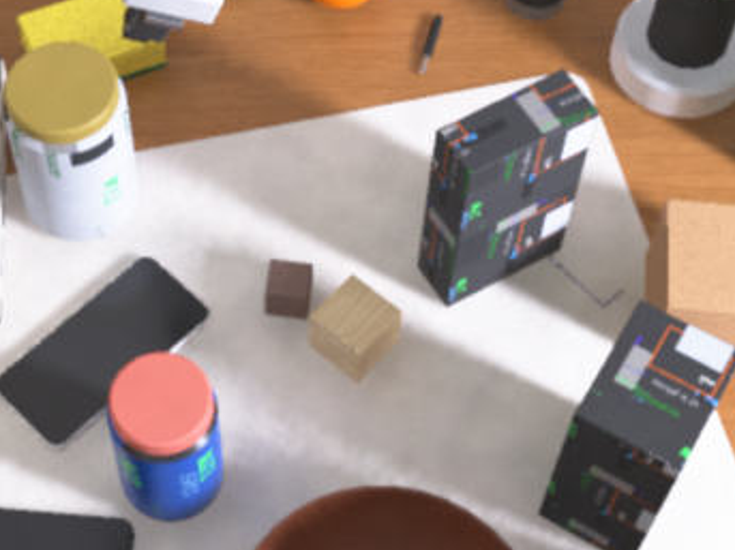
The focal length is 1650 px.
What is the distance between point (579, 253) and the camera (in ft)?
3.86

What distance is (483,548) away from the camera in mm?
1021

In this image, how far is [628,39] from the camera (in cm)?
122.8

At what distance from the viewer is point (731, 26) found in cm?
119.0

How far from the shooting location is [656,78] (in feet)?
3.98

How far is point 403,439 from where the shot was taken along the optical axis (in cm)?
110.1

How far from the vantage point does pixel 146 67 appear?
48.52 inches
